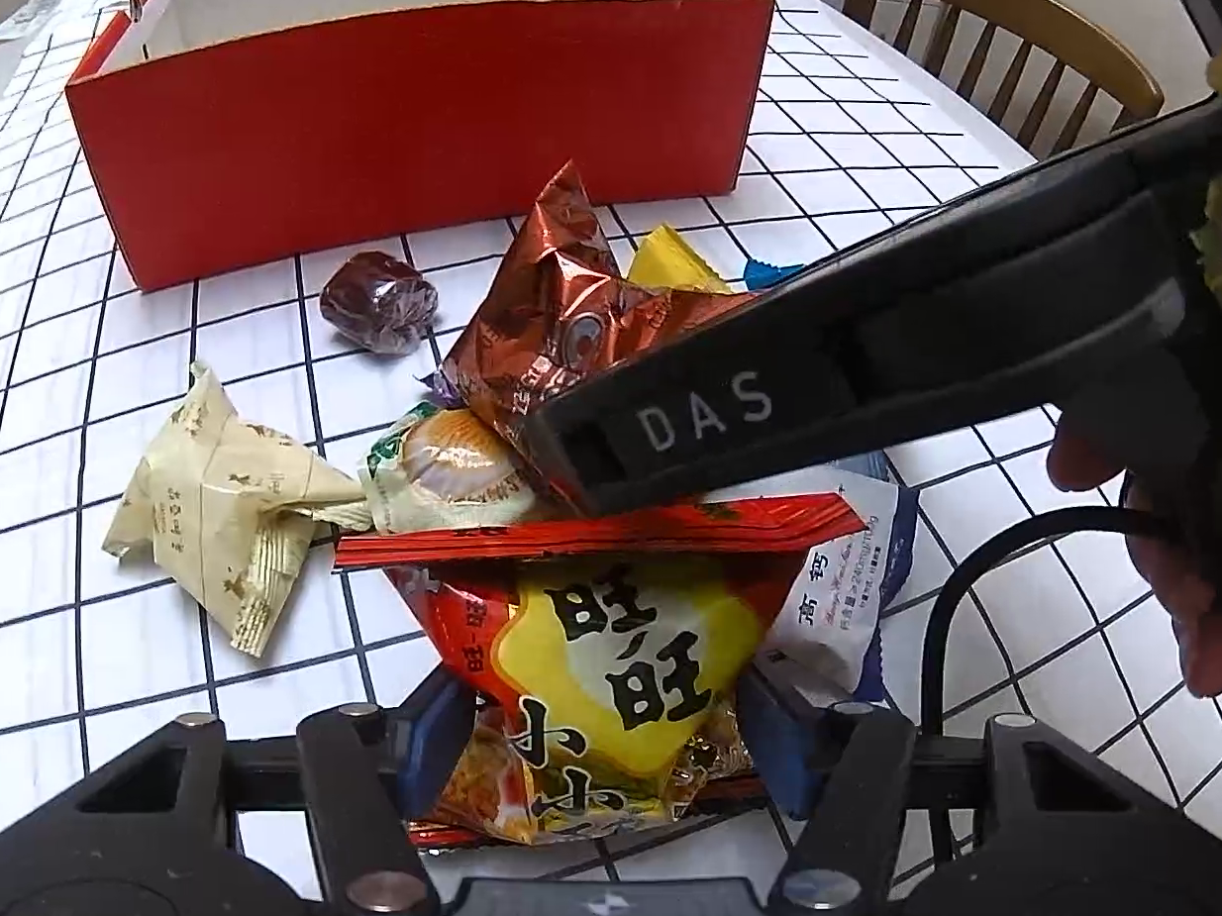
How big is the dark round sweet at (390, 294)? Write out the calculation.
Actual span: about 3.6 cm
Edges: (346, 340), (415, 270)
Span in the image = sqrt((415 - 346)^2 + (340 - 270)^2) = 98 px
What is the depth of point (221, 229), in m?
0.264
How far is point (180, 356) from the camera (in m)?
0.256
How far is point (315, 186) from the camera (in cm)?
26.4
